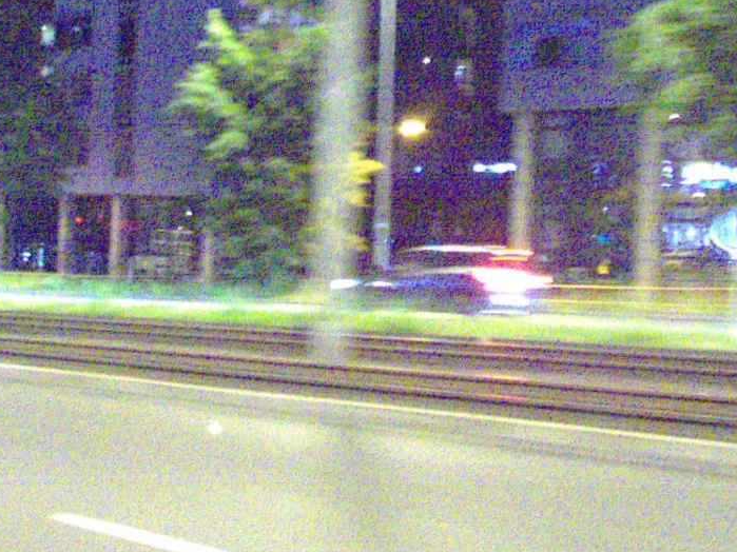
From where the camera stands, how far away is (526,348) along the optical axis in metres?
13.9

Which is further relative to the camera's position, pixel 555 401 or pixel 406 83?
pixel 406 83

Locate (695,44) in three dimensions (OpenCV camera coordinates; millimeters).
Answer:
(6825, -4814, 23458)

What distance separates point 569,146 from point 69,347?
3047cm

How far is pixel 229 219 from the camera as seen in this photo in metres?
33.6

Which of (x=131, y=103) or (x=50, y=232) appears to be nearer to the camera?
(x=131, y=103)

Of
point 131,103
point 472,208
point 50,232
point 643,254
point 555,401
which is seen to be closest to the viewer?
point 555,401

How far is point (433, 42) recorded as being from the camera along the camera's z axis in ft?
218

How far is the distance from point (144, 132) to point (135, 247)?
11784 mm

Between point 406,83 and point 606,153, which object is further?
point 406,83

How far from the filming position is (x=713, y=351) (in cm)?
1346

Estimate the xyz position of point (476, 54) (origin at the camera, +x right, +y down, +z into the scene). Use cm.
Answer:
(698, -1433, 7116)

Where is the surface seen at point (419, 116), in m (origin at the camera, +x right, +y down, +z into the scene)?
(3.01, -9.58, 65.74)

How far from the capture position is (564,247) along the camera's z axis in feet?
137

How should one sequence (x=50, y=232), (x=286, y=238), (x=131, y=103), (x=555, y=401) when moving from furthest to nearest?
(x=50, y=232) > (x=131, y=103) > (x=286, y=238) > (x=555, y=401)

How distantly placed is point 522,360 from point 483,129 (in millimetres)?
61317

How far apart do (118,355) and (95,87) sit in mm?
47554

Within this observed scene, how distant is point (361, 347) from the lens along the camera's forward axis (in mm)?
13337

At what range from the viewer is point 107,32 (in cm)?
5676

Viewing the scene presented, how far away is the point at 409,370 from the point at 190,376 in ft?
8.73

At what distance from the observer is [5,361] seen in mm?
11675

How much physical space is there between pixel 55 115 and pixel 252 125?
15403mm

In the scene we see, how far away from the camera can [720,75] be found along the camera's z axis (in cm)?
2373
